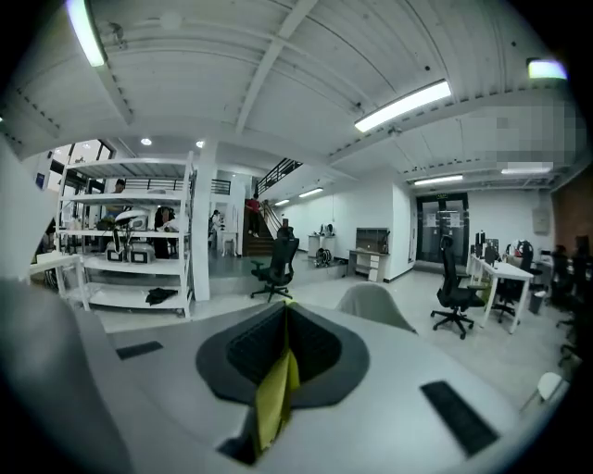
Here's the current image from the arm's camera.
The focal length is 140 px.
Please tell me the depth of the spot at <346, 189> as seen from the camera.
3.85 m
Please tell me the depth of the spot at <313, 298> as seen from the camera.
2.18 m
Please tell me the depth of the spot at <312, 213> as seen from the camera.
5.11 m
Please tell me the depth of the spot at <372, 138> as seen from the camera.
1.86 m
Please tell me the depth of the spot at <355, 145> as seen from the camera.
2.17 m
Please tell me the depth of the spot at <286, 280> as seen from the camera.
1.94 m
